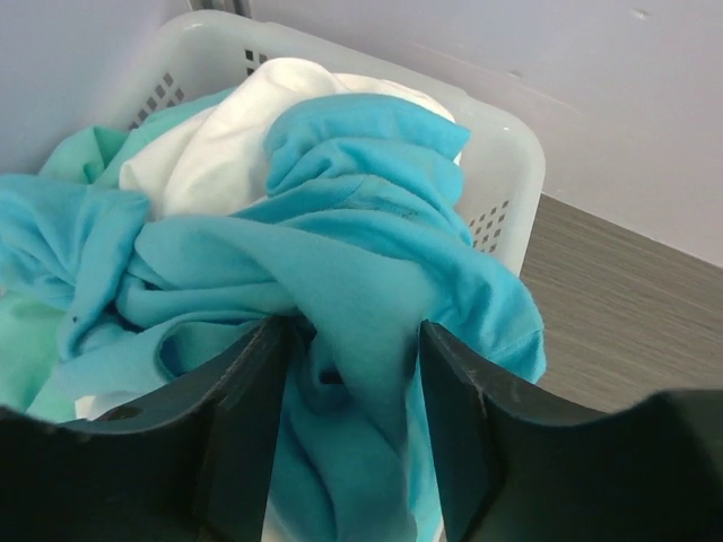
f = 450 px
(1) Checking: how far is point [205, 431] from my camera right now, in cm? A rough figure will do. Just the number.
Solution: 7
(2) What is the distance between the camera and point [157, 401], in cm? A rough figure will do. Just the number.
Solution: 8
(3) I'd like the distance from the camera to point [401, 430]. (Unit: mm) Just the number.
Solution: 130
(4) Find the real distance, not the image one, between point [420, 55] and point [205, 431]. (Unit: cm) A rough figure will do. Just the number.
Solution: 30
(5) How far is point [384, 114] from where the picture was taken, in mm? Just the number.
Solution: 235
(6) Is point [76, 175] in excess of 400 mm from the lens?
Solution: Nope.
